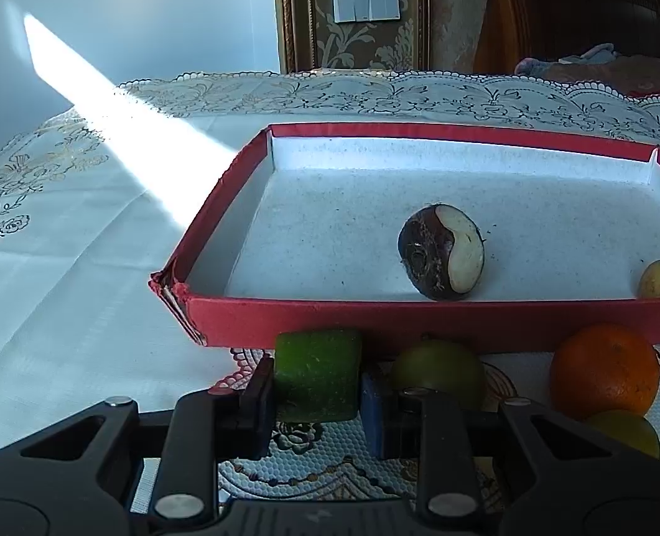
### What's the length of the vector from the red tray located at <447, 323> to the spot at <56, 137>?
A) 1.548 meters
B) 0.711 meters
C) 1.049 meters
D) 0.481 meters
D

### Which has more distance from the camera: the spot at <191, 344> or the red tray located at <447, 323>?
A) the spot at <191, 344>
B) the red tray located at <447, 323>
A

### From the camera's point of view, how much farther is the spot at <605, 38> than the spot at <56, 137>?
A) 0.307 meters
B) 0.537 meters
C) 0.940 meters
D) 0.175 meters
C

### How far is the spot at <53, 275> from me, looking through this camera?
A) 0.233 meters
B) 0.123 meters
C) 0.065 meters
A

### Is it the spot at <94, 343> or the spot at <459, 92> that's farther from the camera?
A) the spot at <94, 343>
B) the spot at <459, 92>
B

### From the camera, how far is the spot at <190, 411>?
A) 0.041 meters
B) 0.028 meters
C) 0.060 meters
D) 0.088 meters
D

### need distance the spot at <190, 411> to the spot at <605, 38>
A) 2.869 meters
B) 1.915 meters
B

